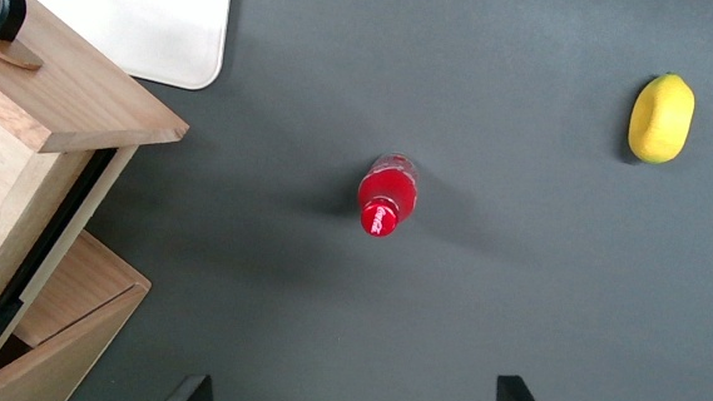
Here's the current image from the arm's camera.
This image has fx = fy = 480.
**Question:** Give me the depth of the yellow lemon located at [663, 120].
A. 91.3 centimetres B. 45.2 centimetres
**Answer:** B. 45.2 centimetres

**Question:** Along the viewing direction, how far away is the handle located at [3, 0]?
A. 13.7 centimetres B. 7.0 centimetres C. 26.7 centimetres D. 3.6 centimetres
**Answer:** C. 26.7 centimetres

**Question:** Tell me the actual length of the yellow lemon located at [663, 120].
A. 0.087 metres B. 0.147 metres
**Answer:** A. 0.087 metres

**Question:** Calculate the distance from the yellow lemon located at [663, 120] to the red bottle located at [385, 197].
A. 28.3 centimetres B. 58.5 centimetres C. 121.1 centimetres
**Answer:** A. 28.3 centimetres

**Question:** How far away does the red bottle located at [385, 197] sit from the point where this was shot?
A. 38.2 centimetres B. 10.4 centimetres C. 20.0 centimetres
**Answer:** A. 38.2 centimetres

